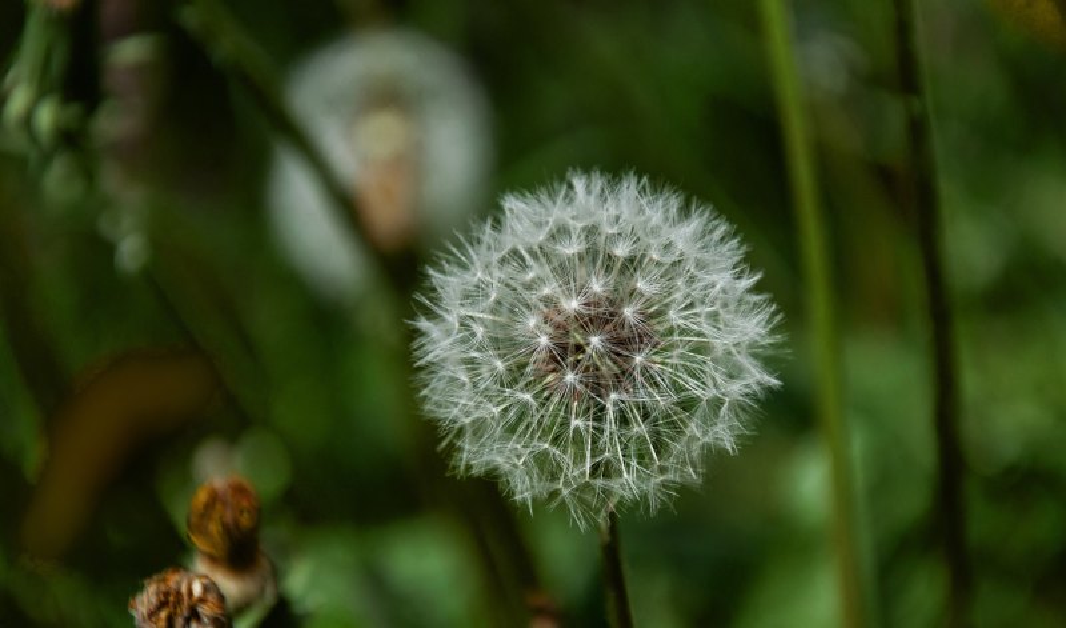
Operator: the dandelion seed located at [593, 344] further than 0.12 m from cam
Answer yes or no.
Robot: yes
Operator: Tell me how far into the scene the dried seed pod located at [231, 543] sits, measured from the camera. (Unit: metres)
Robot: 0.230 m
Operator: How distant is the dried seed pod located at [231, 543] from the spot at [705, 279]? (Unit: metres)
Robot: 0.066 m
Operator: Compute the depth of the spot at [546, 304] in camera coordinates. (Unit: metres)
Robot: 0.229 m
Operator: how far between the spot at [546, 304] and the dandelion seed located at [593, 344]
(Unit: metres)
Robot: 0.011 m
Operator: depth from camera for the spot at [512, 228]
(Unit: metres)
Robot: 0.240 m
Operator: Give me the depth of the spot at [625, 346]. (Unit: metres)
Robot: 0.224 m
